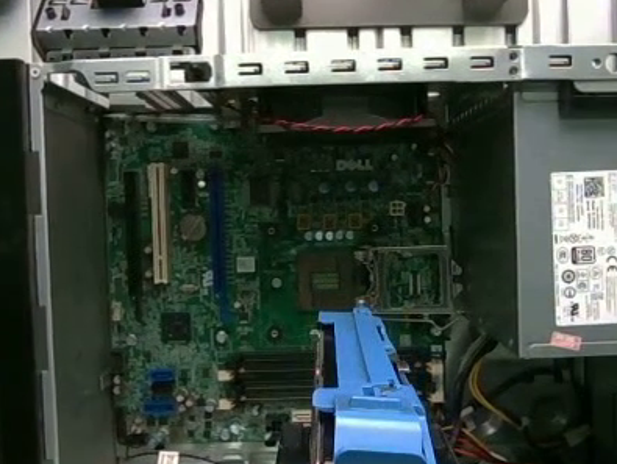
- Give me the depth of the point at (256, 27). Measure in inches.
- 18.2 in
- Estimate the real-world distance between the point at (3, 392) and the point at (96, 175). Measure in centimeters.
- 17.9 cm
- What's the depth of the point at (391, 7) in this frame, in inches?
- 17.9 in
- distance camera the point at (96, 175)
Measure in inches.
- 17.2 in
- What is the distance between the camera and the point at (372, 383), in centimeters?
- 15.4 cm
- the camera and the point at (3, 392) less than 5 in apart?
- No
